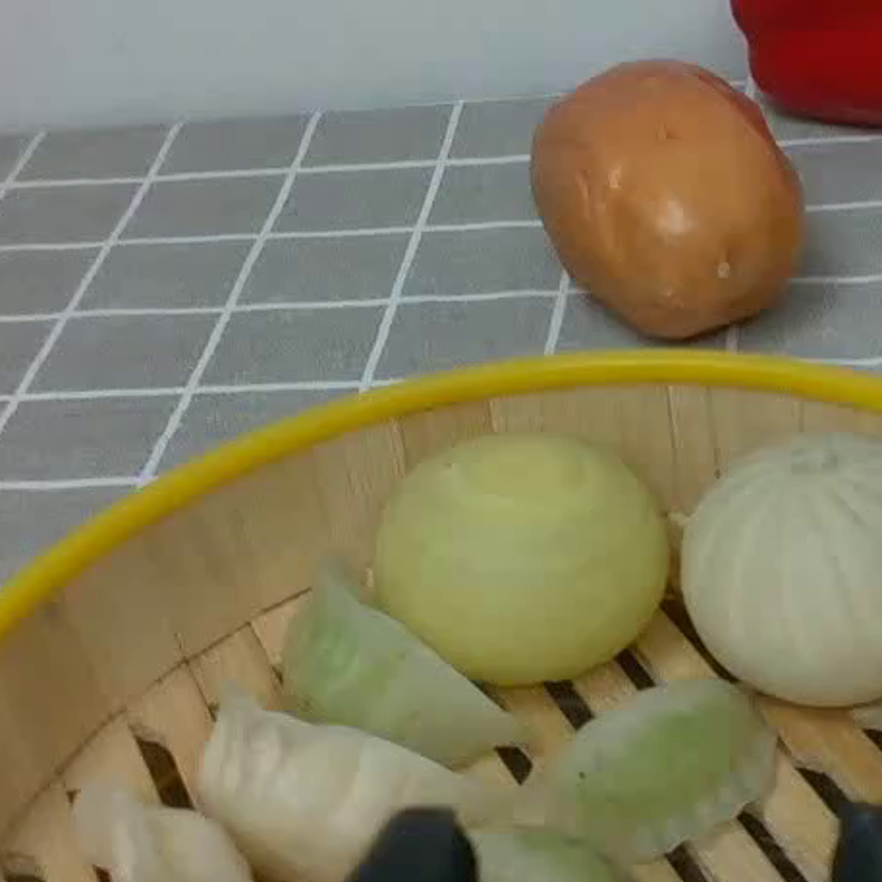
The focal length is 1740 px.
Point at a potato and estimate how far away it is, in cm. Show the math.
Location: (661, 172)
Opposite edges: (561, 262), (772, 137)
Span in the image = sqrt((772 - 561)^2 + (262 - 137)^2) = 245 px
Real span ≈ 6.0 cm
Distance from the camera = focal length * real span / span in the image = 1740 * 6.0 / 245 = 42.6 cm
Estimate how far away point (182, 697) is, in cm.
32.6
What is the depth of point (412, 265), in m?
0.485
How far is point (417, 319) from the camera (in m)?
0.463
